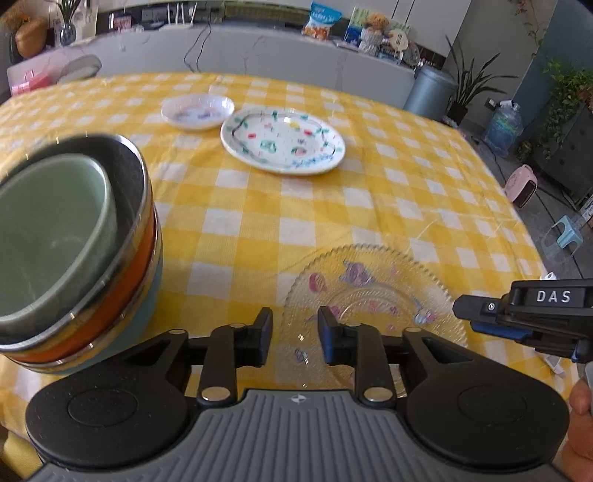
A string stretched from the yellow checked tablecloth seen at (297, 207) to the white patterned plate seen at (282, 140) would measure 4.1 in.
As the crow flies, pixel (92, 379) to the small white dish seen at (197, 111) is 13.9 in.
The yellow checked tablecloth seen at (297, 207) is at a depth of 9.8 in.
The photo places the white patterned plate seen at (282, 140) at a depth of 12.0 in.
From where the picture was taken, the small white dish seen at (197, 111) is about 12.6 in away.
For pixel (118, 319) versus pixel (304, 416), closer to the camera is pixel (304, 416).
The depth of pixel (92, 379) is 2.1 in.
